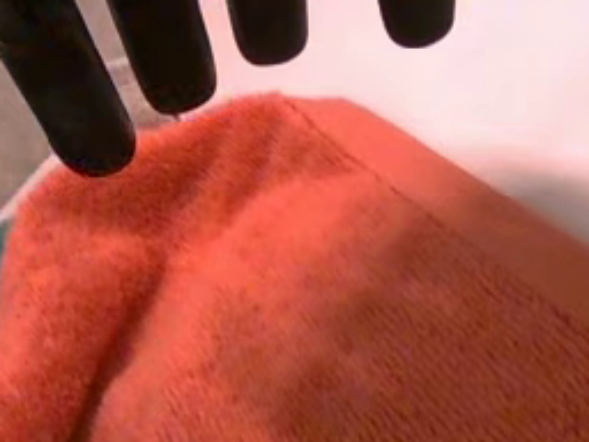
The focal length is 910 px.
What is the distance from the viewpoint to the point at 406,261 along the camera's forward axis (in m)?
0.215

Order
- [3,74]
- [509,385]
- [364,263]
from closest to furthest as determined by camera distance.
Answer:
[509,385]
[364,263]
[3,74]

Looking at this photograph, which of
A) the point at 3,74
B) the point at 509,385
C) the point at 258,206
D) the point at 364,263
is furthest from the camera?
the point at 3,74

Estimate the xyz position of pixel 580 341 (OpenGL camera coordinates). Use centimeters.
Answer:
(5.2, -2.2, -15.9)

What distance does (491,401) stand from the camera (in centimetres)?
16.5

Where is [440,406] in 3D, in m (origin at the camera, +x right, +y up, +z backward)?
(0.029, -0.036, -0.173)

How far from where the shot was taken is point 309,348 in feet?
0.706

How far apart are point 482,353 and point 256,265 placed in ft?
0.325

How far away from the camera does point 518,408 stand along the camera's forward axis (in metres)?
0.159

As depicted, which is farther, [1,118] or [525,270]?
[1,118]

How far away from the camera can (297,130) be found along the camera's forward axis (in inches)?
11.38

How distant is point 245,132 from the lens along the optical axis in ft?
0.981

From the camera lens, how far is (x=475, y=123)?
244 mm

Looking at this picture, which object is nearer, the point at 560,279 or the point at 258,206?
the point at 560,279

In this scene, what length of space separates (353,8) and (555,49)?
0.456ft

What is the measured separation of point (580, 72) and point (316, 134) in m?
0.088

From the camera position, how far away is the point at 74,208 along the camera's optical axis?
0.298 metres

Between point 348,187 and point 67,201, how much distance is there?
95 millimetres

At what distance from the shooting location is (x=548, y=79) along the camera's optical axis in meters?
0.234

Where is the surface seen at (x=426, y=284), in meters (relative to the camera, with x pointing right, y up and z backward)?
(0.030, -0.014, -0.204)

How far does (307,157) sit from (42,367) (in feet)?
0.320

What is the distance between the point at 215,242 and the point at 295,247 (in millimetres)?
40

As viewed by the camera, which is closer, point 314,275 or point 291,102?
point 314,275
